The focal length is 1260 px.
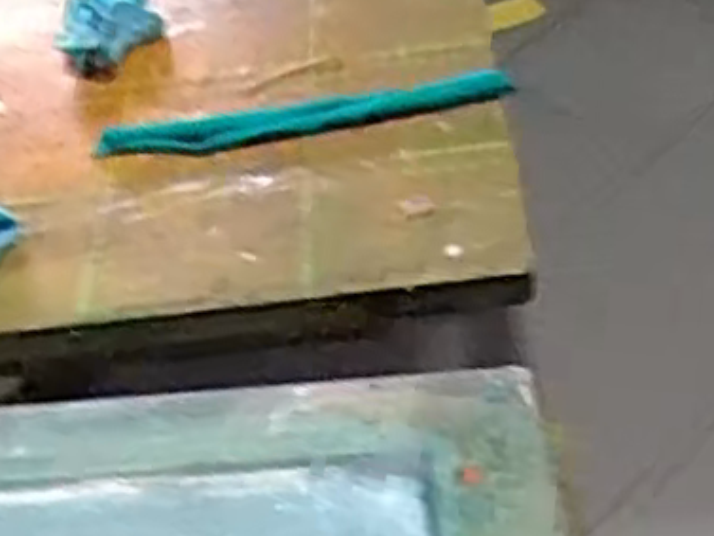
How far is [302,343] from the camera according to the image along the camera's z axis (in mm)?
562

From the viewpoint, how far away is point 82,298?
556 mm

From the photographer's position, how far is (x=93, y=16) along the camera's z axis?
0.72 m

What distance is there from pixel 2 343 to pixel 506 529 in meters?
0.26

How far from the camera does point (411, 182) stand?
0.59 m

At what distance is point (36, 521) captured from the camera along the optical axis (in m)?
0.41

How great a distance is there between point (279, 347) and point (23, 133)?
21.3 centimetres

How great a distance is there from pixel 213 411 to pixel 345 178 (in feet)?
0.62

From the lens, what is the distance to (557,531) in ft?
1.31

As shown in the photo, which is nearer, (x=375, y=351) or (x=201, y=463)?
(x=201, y=463)

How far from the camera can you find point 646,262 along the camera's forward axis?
56.4cm

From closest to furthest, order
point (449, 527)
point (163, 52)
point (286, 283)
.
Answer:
1. point (449, 527)
2. point (286, 283)
3. point (163, 52)

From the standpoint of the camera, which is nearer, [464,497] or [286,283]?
[464,497]

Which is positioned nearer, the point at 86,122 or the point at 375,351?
the point at 375,351

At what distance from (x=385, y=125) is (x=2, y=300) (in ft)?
0.67

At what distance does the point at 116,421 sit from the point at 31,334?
12.4 cm

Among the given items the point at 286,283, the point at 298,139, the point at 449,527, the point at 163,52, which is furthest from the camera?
the point at 163,52

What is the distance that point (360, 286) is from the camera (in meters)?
0.54

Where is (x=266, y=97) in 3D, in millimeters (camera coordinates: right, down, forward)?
(-50, -92, 682)

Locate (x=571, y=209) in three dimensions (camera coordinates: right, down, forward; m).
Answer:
(0.090, -0.025, 0.533)

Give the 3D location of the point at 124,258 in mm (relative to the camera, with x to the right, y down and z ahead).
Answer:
(-107, -4, 577)

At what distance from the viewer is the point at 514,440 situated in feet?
1.39

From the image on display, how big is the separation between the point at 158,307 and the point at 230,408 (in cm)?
11.4
